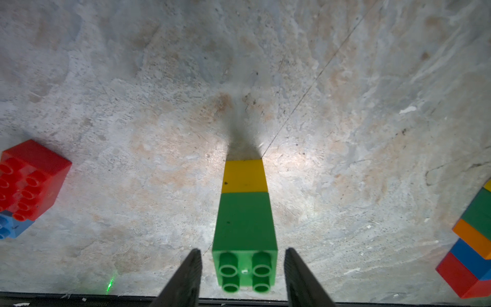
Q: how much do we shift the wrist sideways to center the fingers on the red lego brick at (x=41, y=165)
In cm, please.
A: left: 15.6
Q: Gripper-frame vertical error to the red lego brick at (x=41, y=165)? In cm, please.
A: up: 2.2
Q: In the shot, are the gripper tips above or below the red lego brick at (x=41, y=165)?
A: below
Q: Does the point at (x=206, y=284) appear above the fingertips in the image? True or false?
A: false
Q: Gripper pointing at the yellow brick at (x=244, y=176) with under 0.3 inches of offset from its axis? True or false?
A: false
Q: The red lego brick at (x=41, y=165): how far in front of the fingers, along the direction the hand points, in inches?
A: 2.1
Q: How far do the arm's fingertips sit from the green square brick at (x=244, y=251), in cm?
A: 1.7
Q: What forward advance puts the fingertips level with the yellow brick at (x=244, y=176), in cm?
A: 4.6
